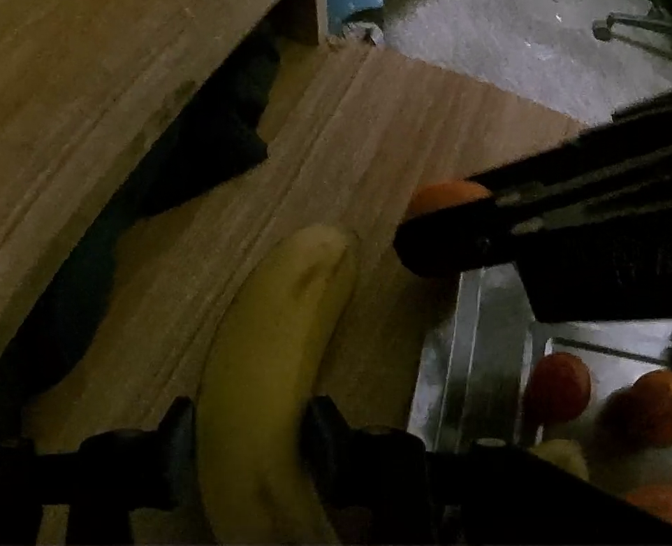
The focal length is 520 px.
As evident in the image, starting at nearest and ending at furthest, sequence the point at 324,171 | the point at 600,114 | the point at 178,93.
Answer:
the point at 178,93 < the point at 324,171 < the point at 600,114

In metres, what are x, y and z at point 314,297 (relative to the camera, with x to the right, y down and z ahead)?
(-0.007, 0.008, 0.160)

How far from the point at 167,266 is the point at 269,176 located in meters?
0.06

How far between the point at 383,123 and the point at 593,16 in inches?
68.77

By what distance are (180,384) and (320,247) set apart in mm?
74

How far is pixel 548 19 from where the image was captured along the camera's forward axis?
145.6 centimetres

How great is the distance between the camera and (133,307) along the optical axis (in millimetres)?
197

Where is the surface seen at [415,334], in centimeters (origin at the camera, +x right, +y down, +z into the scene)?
(3.1, 2.3, 19.5)

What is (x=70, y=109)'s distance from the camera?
15.8cm

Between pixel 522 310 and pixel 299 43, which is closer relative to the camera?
pixel 522 310

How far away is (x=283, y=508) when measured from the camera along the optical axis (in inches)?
5.14

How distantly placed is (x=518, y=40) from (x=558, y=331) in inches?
58.34

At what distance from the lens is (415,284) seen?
0.20 m

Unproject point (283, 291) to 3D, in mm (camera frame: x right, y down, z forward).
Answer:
(-16, 6, 158)

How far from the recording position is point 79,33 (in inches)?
6.98

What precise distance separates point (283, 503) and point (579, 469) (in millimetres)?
100

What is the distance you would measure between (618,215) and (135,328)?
0.575 ft

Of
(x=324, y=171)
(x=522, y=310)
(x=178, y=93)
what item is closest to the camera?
(x=178, y=93)

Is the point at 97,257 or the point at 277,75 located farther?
the point at 277,75

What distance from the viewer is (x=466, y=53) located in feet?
4.43

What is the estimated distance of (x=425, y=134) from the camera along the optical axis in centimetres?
24.0

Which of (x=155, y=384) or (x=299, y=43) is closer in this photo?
(x=155, y=384)

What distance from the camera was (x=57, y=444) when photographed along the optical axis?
17.0 cm
